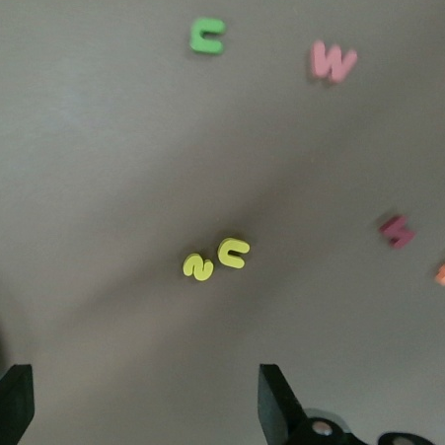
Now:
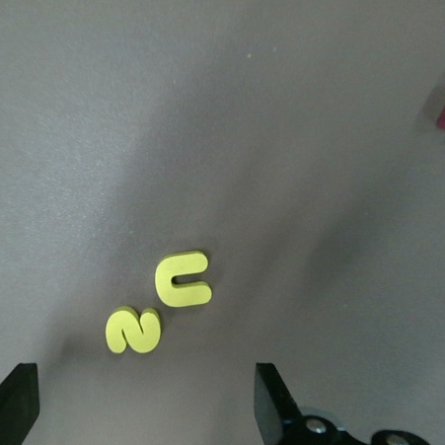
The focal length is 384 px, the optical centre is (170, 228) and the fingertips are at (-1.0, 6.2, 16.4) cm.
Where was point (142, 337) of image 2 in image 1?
[201, 272]
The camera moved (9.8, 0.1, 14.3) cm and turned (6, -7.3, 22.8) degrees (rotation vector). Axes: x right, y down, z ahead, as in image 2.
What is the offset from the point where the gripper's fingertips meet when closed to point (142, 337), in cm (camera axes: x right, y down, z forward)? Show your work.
In image 1: (201, 272)
Lens distortion: small
Corrected for the turn = (201, 272) rotated by (-6, 7.3, -22.8) degrees = (274, 288)
Disparity in x = 274 - 142 = 132 px
Pixels from centre = 274 - 170 = 104 px
Depth = (focal length × move right - pixels from centre × move ahead) / disparity = (384 × 9.8 - 104 × 14.3) / 132 = (3763.2 - 1487.2) / 132 = 2276 / 132 = 17.2 cm
Right of the camera = (x - centre x) × depth / focal length = (142 - 170) × 17.2 / 384 = -1.3 cm
Down from the camera = (y - centre y) × depth / focal length = (337 - 228) × 17.2 / 384 = 4.9 cm
Offset = (right, down, depth) - fingertips = (-1.3, 4.9, 17.2) - (-1.0, 6.2, 16.4) = (-0.3, -1.3, 0.8) cm
Is that point where the fingertips would close? maybe
